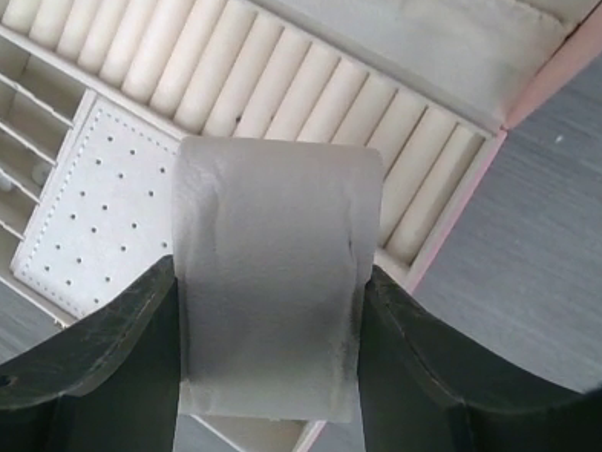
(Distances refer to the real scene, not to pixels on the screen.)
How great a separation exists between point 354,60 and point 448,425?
0.613 ft

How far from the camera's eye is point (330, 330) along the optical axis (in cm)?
12.9

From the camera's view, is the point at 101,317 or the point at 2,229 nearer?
the point at 101,317

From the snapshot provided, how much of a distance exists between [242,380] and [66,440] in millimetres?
72

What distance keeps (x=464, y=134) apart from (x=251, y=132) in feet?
0.276

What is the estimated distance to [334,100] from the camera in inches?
9.32

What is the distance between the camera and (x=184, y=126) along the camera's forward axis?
0.833 feet

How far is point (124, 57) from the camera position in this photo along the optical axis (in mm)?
260

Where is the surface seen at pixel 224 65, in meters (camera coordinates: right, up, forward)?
(-0.032, 0.067, 0.245)

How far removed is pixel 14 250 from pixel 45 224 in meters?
0.032

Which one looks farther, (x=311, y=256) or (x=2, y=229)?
(x=2, y=229)

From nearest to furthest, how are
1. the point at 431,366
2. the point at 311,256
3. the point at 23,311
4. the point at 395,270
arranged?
1. the point at 431,366
2. the point at 311,256
3. the point at 395,270
4. the point at 23,311

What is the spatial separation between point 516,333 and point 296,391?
20.4 cm

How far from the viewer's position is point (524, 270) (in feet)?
0.988

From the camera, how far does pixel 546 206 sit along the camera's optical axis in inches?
11.59

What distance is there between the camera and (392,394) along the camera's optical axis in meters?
0.097

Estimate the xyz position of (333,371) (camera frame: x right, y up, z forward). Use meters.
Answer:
(0.007, -0.032, 0.133)

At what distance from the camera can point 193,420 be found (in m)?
0.356

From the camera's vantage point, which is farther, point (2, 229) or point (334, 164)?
point (2, 229)

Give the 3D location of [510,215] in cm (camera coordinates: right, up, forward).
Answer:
(10.3, 0.5, 29.9)

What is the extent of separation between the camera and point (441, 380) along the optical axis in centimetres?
7.7

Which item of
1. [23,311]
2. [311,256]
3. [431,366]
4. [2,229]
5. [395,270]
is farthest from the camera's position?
[23,311]

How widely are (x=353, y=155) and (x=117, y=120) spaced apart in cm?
16.3
